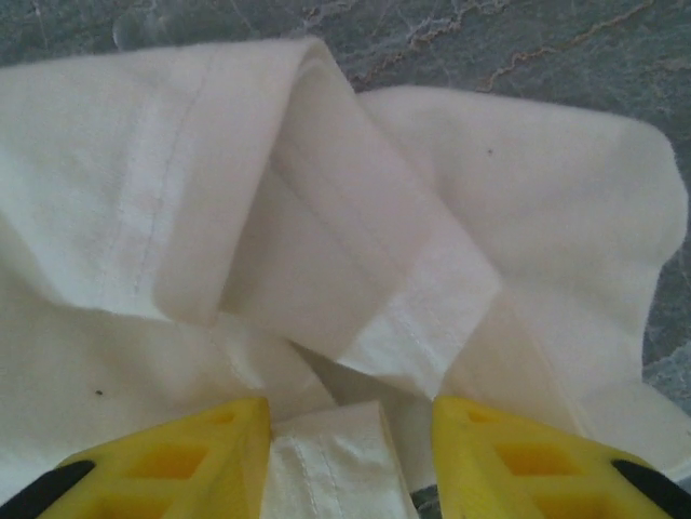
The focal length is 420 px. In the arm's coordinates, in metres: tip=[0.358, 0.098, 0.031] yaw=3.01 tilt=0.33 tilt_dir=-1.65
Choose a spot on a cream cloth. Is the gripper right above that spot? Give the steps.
Cream cloth: pixel (214, 210)
Spot straight below the gripper: (351, 414)
Offset right in the picture: about -0.024 m
Offset up in the picture: about 0.045 m
Picture right, in the arm's axes = (cos(yaw), sin(yaw)) = (cos(3.01), sin(3.01)) = (-0.991, 0.131)
Picture up, in the arm's axes = (-sin(yaw), cos(yaw)) = (-0.131, -0.991)
Move = offset right * picture right + offset up * picture up = -0.024 * (-0.991, 0.131) + 0.045 * (-0.131, -0.991) = (0.018, -0.048) m
New position = tip + move = (0.358, 0.098) + (0.018, -0.048) = (0.376, 0.050) m
Length of the move = sqrt(0.018^2 + (-0.048)^2) = 0.051 m
Lined up (within 0.02 m)? 0.051 >= 0.02, so no
